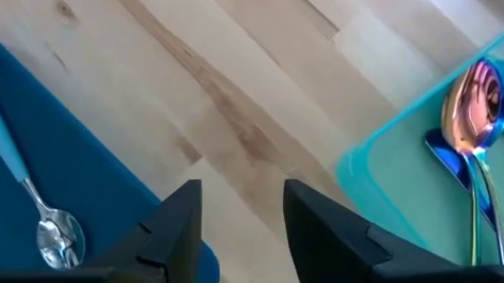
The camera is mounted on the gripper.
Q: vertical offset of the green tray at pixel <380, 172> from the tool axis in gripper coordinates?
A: 5.4 centimeters down
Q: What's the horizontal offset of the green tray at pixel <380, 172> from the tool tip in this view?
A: 10.7 centimeters right
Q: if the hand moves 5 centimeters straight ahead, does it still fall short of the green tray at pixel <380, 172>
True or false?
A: true
